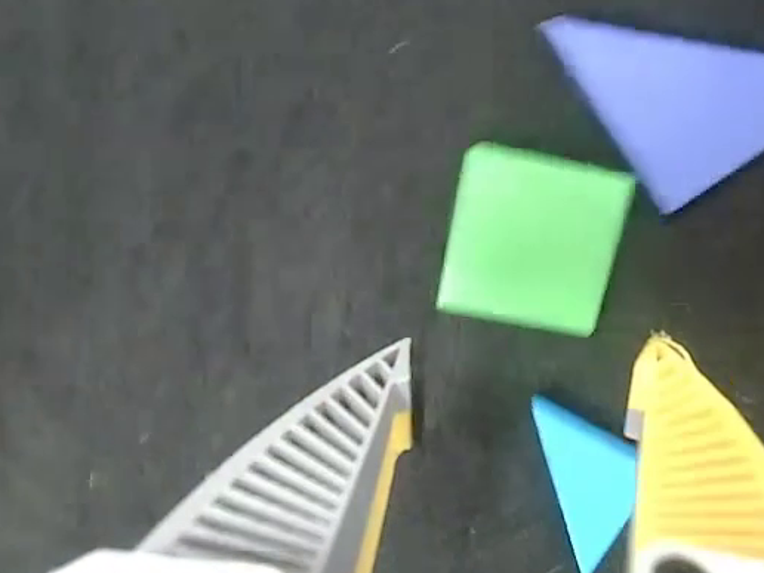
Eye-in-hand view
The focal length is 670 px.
[request] Give me the width of the green square, please.
[reply] 3.4 cm
[request] Distance of the green square from the lens?
[reply] 13.7 cm
[request] Depth estimate for the small blue triangle at [592, 465], please.
[reply] 15.4 cm
[request] Report the point-to-point distance between the green square at [536, 228] and the small blue triangle at [592, 465].
[reply] 5.8 cm
